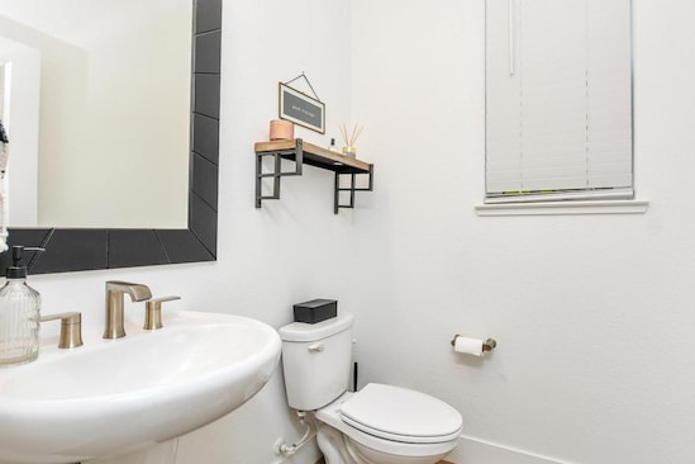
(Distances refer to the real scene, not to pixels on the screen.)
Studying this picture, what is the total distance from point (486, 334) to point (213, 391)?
4.45ft

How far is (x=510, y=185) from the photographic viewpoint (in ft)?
5.48

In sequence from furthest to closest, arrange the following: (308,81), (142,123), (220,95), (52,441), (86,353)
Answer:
(308,81) → (220,95) → (142,123) → (86,353) → (52,441)

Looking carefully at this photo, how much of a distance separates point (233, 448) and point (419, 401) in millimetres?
690

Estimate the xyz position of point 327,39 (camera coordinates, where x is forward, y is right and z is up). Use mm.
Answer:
(1875, -95, 931)

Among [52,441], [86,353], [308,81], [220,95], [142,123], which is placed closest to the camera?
[52,441]

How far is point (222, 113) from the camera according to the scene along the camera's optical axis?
1316 mm

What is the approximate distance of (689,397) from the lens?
1356mm

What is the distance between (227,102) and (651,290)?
66.3 inches

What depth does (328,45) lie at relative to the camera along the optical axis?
1886 mm

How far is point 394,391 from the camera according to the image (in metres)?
1.59

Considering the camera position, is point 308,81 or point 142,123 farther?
point 308,81

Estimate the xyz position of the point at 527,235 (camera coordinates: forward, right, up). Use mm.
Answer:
(1632, 770, -13)

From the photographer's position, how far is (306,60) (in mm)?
1728

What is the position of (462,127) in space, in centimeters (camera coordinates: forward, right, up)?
(177, 54, 48)

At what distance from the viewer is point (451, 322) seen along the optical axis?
5.88ft

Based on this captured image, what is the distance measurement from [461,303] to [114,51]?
1.58 meters

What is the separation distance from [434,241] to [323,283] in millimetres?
565

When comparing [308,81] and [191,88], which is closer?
[191,88]

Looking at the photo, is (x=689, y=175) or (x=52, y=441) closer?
(x=52, y=441)

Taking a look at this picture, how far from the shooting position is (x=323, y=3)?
1.85m

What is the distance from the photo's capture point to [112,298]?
37.0 inches

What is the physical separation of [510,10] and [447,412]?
5.51 ft
